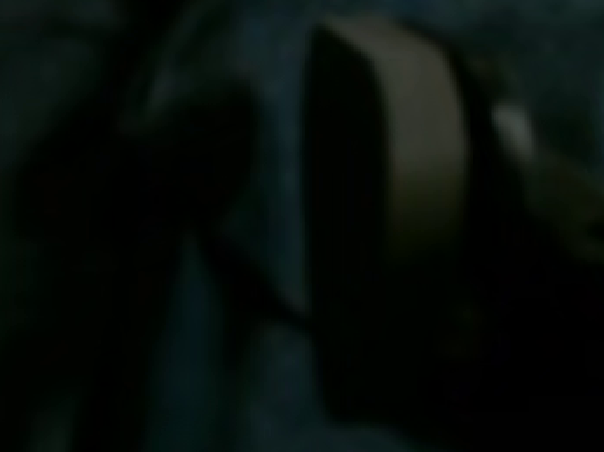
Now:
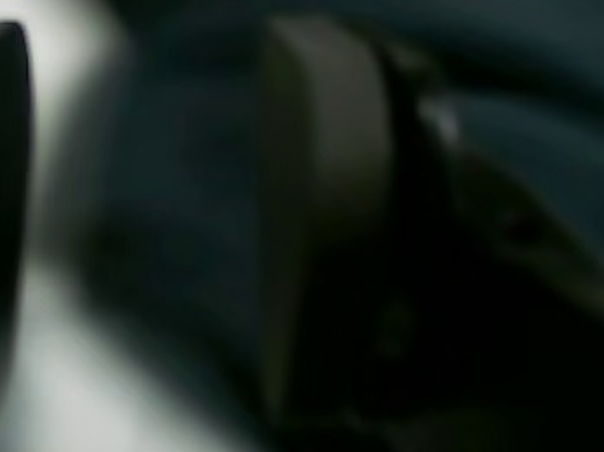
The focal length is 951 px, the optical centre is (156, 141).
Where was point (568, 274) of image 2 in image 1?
on the gripper
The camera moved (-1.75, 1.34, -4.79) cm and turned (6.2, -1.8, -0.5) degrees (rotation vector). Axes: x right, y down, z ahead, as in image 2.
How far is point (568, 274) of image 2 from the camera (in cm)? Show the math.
In image 1: it moves with the camera, so can't triangulate
Depth ≈ 7.6 cm
